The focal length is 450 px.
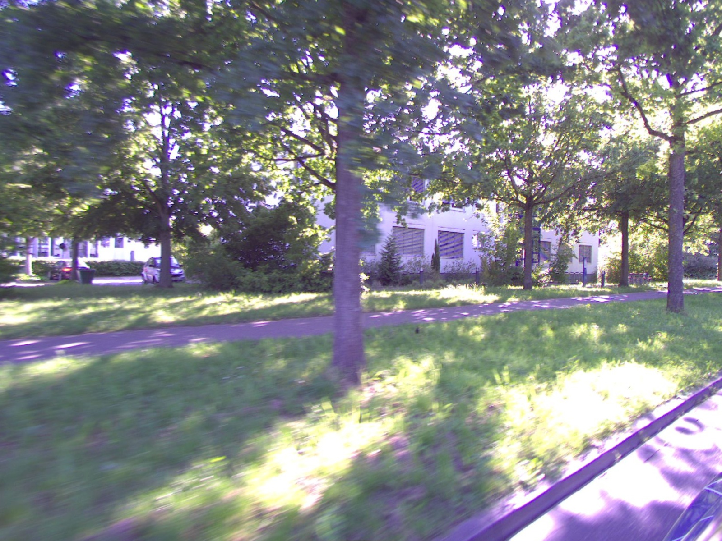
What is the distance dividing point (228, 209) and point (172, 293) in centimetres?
478

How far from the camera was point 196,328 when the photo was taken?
8.62 m

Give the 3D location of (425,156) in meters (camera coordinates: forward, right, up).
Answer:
(3.44, 0.50, 0.84)

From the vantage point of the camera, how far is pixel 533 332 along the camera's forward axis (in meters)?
8.93

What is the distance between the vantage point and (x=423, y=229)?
29068 mm

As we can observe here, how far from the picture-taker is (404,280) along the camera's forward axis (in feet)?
83.0

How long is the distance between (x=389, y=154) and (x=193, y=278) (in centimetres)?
1618

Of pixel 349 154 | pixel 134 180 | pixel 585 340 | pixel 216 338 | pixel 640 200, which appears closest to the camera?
pixel 349 154

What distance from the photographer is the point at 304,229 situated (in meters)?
17.9

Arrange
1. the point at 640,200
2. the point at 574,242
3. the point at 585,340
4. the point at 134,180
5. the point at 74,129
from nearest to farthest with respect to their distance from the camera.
the point at 74,129, the point at 585,340, the point at 134,180, the point at 640,200, the point at 574,242

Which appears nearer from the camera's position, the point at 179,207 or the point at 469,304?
the point at 469,304

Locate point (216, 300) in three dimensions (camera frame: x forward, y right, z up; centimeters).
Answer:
(1228, -396, -77)

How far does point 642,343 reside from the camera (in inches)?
301

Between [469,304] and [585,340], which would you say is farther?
[469,304]

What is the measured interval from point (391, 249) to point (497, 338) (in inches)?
683

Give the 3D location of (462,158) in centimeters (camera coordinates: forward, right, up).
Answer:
(404, 92, 97)

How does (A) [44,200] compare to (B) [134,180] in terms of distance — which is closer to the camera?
(A) [44,200]

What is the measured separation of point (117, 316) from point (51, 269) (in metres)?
29.9

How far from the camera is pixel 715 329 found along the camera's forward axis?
29.7 ft

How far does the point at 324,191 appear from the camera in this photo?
20.0m

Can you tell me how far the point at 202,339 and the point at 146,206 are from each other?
1201 centimetres

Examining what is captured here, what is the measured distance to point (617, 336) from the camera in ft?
27.1

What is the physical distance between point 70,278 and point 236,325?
1591 cm
